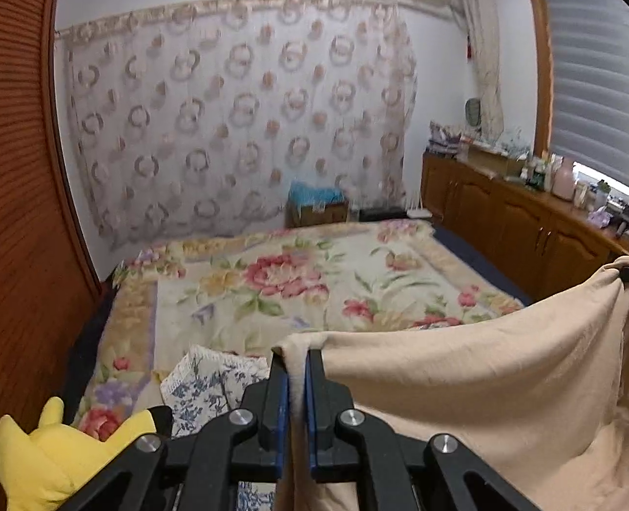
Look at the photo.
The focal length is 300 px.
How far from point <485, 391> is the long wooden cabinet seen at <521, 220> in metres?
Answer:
1.623 m
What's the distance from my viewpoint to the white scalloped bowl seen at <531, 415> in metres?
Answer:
not found
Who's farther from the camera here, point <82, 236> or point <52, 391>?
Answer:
point <82, 236>
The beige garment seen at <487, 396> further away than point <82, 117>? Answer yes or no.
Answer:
no
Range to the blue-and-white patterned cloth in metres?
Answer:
0.571 m
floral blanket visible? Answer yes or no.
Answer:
yes
